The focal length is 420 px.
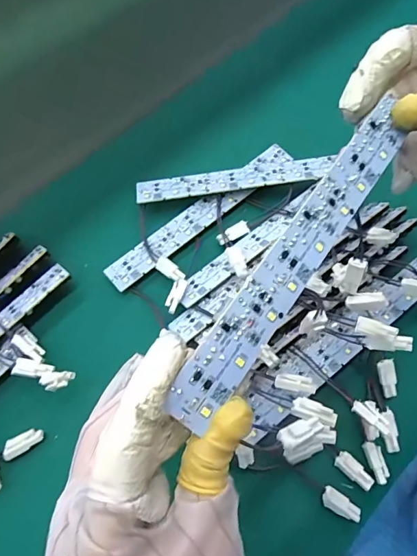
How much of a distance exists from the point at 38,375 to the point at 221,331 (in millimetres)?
176

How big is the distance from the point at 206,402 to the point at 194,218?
0.22 meters

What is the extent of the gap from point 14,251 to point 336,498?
0.987ft

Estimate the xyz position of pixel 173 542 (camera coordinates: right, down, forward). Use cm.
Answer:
(-1.2, 9.4, 14.9)

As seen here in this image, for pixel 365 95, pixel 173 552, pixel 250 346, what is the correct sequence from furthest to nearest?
pixel 365 95 > pixel 250 346 > pixel 173 552

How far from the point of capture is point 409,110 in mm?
204

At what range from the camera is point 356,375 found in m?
0.30

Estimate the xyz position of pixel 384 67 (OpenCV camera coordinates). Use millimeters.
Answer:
(90, -108, 210)

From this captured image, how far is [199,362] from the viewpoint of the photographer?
0.16m

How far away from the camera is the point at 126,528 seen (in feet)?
0.46

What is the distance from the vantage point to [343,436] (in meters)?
0.29

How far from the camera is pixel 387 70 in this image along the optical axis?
8.33 inches

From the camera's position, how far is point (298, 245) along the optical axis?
0.18m

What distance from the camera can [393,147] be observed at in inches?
8.32

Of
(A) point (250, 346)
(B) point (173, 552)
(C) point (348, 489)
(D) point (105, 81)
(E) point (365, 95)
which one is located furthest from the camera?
(D) point (105, 81)

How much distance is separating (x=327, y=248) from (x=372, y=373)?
157 mm

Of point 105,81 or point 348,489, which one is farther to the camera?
point 105,81

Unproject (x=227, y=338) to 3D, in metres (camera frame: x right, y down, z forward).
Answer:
(0.008, 0.024, 0.169)

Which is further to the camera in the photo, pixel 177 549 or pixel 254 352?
pixel 254 352

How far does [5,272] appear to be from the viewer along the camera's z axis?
1.123 feet

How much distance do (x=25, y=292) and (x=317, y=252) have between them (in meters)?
0.24

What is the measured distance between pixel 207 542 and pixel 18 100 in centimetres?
51.0

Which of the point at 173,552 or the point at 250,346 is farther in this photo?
the point at 250,346
